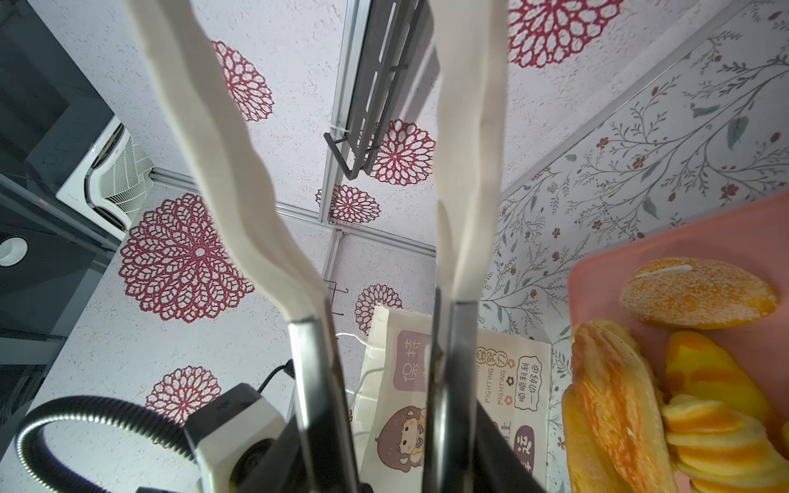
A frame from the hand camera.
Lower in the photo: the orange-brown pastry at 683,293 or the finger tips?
The finger tips.

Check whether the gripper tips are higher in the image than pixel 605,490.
Yes.

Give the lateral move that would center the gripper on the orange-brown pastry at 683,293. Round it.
27 centimetres right.

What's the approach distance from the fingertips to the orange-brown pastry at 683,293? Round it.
14 centimetres.

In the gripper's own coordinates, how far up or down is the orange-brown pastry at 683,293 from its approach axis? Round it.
7 centimetres down.

